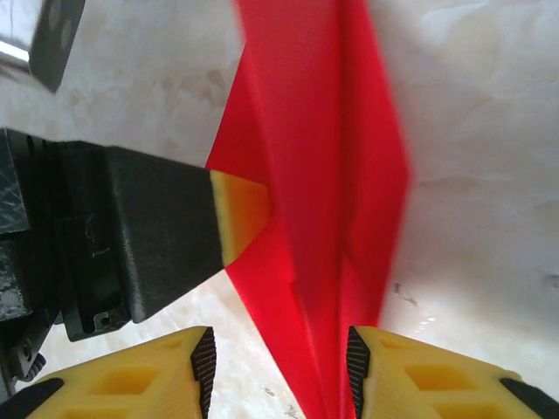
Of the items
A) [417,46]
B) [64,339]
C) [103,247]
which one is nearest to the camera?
[103,247]

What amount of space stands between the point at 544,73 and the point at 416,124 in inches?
1.70

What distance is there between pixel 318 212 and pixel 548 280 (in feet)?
0.279

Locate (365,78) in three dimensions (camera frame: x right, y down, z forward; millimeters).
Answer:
(36, -56, 142)

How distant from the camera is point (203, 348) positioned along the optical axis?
8.4cm

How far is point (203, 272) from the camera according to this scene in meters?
0.122

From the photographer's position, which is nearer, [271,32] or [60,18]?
[60,18]

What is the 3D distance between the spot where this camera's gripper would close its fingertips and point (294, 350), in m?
0.073

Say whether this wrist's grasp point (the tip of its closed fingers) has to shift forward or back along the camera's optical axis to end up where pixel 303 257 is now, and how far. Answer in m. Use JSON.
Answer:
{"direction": "forward", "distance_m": 0.056}

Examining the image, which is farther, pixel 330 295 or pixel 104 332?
pixel 330 295

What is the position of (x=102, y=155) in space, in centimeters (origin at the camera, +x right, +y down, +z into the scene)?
(-5.5, -1.8, 10.5)

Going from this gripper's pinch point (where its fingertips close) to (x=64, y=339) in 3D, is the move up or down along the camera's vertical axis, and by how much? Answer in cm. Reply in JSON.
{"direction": "down", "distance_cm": 6.2}

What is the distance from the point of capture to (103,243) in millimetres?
111

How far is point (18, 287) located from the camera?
0.079 meters

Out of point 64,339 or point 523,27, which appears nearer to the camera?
point 523,27

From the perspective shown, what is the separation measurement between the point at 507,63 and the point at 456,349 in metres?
0.107

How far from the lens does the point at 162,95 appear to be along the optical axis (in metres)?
0.206

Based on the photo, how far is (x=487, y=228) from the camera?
4.91 inches

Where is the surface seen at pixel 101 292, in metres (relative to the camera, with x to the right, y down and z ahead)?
(-0.059, 0.026, 0.113)

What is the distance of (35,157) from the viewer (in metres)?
0.092

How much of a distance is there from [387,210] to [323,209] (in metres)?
0.026

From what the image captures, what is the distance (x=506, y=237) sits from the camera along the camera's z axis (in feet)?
0.401

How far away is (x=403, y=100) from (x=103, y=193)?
0.385ft

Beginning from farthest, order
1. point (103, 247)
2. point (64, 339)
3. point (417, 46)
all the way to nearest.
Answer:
point (64, 339) > point (417, 46) > point (103, 247)

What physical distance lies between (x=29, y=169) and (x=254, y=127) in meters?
0.104

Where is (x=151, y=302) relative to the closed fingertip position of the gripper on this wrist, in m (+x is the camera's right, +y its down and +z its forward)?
(-0.043, -0.006, 0.021)

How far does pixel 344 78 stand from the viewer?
0.147 m
